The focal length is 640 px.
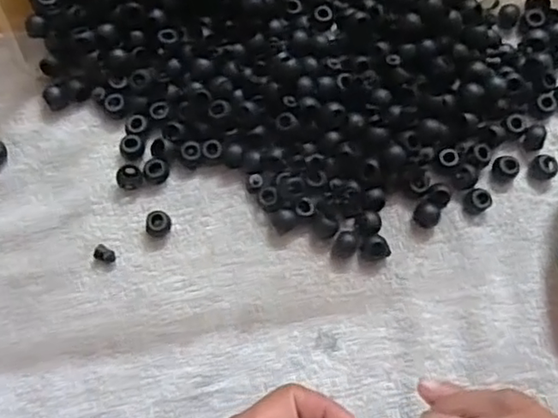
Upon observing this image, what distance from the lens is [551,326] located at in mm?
378

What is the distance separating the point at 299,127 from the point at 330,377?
14.6 centimetres

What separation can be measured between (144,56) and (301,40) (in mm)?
98

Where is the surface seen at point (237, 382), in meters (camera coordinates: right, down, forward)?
(-0.023, 0.096, 0.356)

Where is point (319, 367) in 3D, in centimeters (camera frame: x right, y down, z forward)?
(2.2, 8.9, 36.3)

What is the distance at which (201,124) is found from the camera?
0.387 meters

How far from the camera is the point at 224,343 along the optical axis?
0.362m

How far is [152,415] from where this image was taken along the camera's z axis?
0.346 m

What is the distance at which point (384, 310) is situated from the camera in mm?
373

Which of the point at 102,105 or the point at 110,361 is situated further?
the point at 102,105

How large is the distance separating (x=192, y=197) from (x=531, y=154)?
0.692ft

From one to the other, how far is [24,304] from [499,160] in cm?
29.4

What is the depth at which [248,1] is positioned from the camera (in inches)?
15.40

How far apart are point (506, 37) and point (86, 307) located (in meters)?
0.322

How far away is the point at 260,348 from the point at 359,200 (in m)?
0.104

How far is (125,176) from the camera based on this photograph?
38.0 centimetres

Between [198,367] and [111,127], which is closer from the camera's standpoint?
[198,367]

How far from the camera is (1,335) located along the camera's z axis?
0.355m

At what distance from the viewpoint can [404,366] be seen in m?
0.365

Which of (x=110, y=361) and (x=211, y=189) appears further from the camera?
(x=211, y=189)

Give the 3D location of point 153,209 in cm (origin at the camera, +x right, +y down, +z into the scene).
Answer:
(-7.6, 0.0, 38.4)
